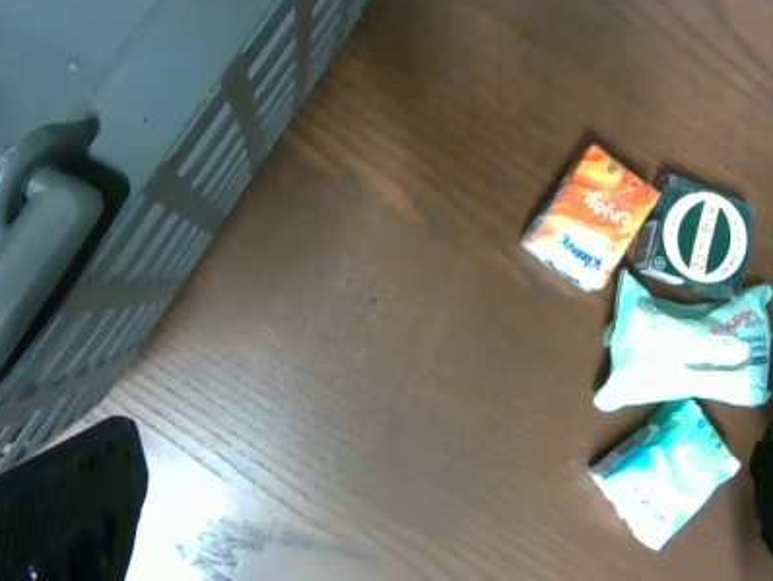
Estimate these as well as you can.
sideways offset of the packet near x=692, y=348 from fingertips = Right: 14 cm.
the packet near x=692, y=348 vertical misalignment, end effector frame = Down: 15 cm.
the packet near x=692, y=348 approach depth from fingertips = 23 cm.
